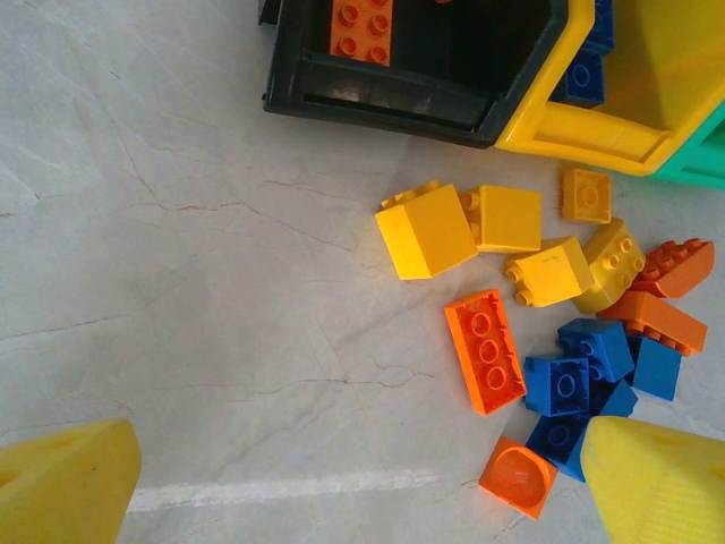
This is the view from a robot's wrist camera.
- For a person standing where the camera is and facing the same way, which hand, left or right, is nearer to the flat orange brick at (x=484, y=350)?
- Right
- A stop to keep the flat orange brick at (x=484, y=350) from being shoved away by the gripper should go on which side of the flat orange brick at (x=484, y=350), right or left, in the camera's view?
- Right
